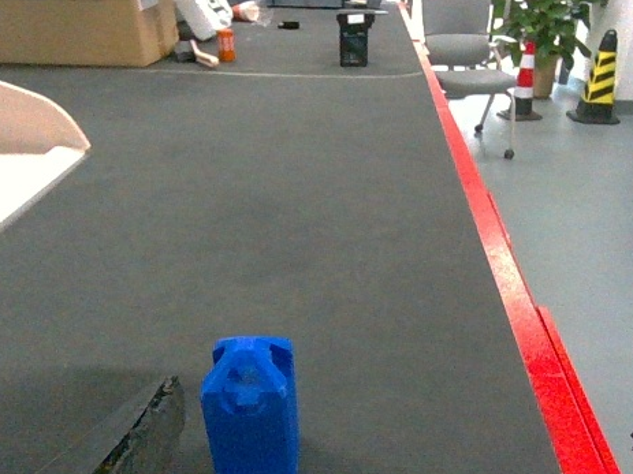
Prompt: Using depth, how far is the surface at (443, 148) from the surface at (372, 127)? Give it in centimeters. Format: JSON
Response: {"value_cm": 15.2}

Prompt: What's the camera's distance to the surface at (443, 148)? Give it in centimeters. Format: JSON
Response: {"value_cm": 91.2}

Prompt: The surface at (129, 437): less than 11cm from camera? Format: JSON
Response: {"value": true}

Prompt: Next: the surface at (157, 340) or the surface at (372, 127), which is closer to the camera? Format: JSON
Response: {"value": "surface at (157, 340)"}

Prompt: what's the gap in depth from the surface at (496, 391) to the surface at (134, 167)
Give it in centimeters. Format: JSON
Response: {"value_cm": 45.4}

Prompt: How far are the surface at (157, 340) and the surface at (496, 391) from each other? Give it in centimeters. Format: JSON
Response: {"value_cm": 27.4}

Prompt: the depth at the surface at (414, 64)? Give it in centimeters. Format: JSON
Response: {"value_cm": 152.0}

